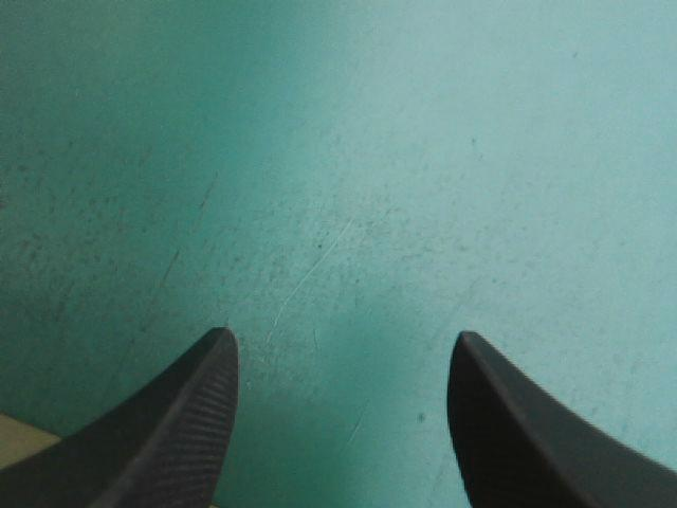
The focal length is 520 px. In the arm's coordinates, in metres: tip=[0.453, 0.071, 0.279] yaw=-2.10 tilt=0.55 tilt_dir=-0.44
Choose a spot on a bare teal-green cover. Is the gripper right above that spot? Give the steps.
Bare teal-green cover: pixel (370, 159)
Where the gripper would land: (353, 343)
Gap right in the picture ≈ 0.008 m
Gap up in the picture ≈ 0.113 m
Picture right, in the arm's axes = (cos(yaw), sin(yaw)) = (cos(-2.10), sin(-2.10)) = (-0.505, -0.863)
Picture up, in the arm's axes = (-sin(yaw), cos(yaw)) = (0.863, -0.505)
Move = gap right × picture right + gap up × picture up = 0.008 × (-0.505, -0.863) + 0.113 × (0.863, -0.505) = (0.093, -0.064) m
Goal = tip + move = (0.453, 0.071) + (0.093, -0.064) = (0.546, 0.007) m
Length of the move = √(0.093² + (-0.064)²) = 0.113 m
Lined up (within 0.02 m)? 0.113 ≥ 0.02, so no
